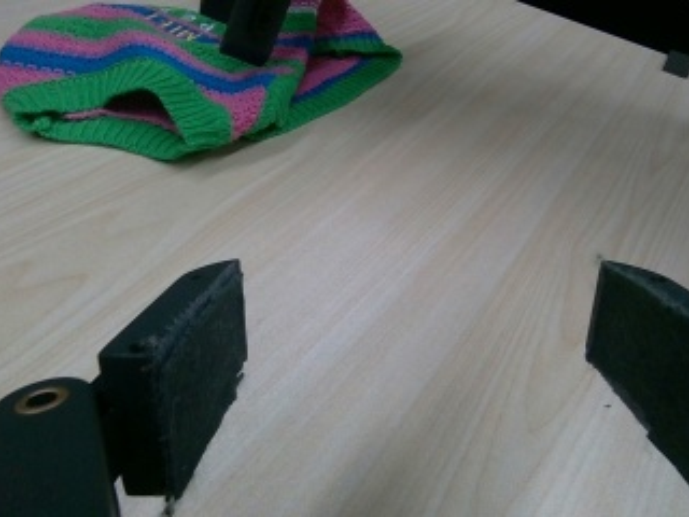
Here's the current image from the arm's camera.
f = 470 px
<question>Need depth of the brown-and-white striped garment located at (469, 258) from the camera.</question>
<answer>not in the image</answer>
<question>Next, the distance between point (438, 240) and the garment located at (188, 74).</question>
<answer>~15 centimeters</answer>
<question>Determine the additional camera distance of point (395, 483) over point (222, 401).</question>
<answer>~6 centimeters</answer>
<question>Can you tell me which is farther away, point (16, 50) or point (125, 291)?</question>
<answer>point (16, 50)</answer>
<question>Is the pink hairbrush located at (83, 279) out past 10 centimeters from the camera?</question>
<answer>pink hairbrush not visible</answer>
